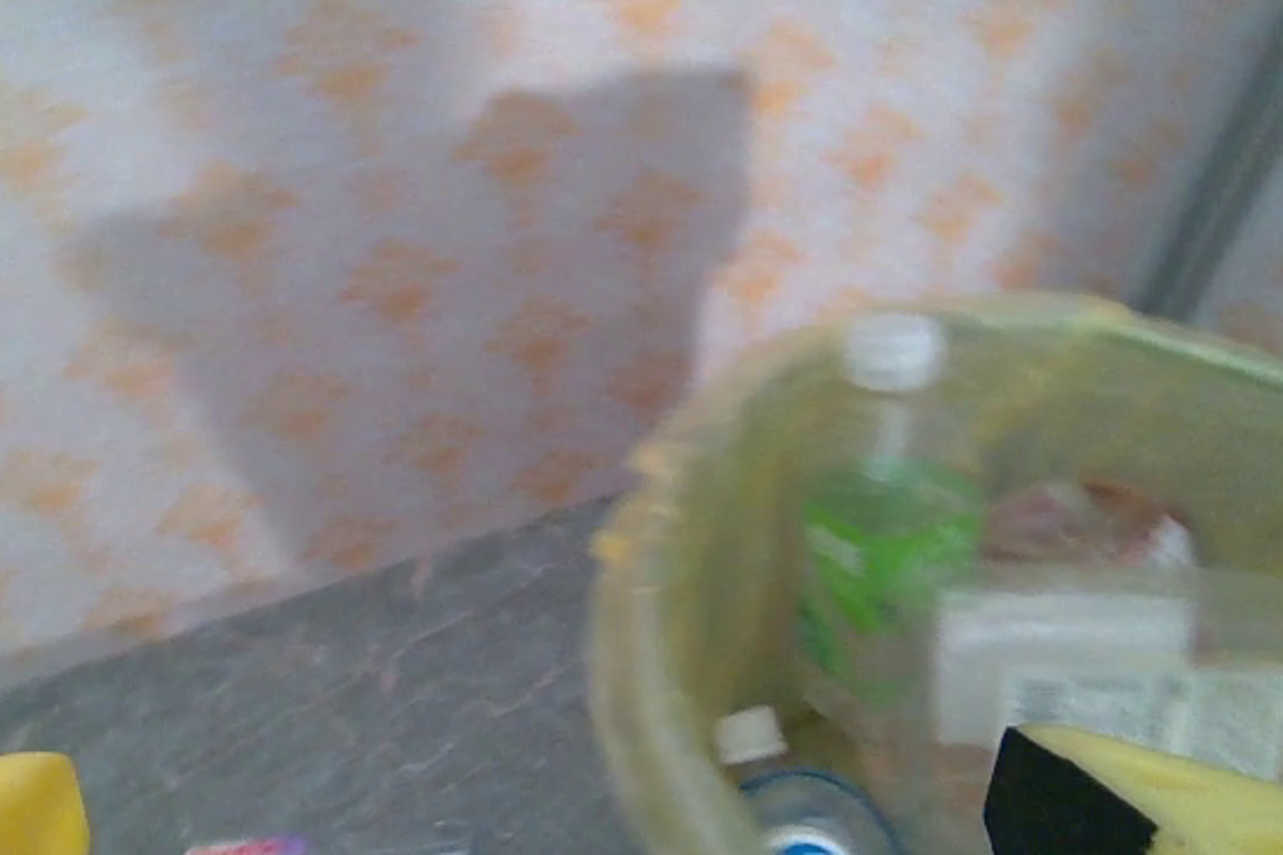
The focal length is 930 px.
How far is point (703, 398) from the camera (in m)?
0.313
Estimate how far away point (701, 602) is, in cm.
33.9
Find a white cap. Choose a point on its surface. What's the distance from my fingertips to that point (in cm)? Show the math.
Where the fingertips would meet: at (531, 776), depth ≈ 9.4 cm
White cap: at (894, 351), depth ≈ 30.8 cm
Ahead = object depth - fingertip depth = 30.8 - 9.4 = 21.4 cm
Right of the fingertips ≈ 12.4 cm
Down from the fingertips ≈ -6.3 cm
Straight-line distance = √(ahead² + right² + down²) = √(21.4² + 12.4² + (-6.3)²) = 25.5 cm
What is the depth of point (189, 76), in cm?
38.4
